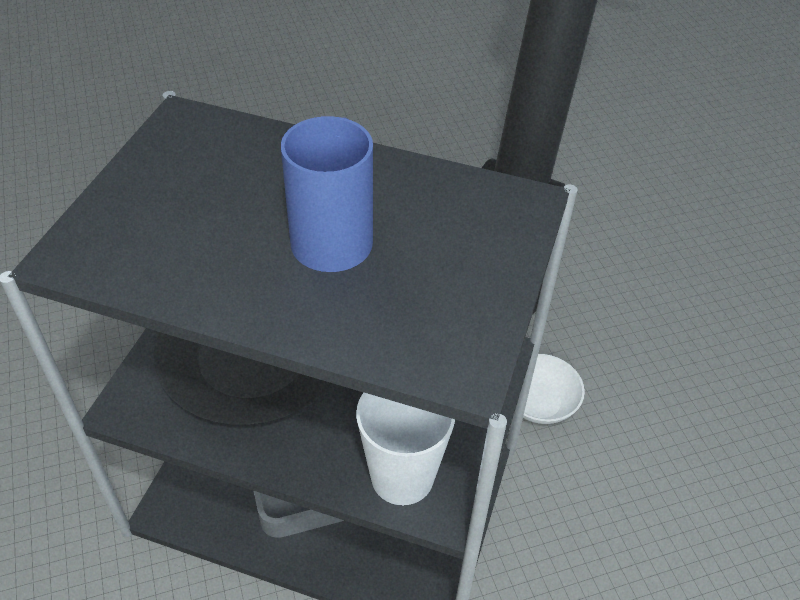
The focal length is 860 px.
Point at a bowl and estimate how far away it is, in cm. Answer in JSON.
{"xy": [553, 391], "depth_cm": 121.0}
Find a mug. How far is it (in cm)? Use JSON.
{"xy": [329, 198], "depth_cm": 65.9}
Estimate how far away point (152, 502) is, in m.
1.069
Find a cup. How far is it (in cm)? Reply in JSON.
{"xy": [401, 436], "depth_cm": 84.9}
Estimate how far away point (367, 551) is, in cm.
103.4
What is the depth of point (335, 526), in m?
1.054
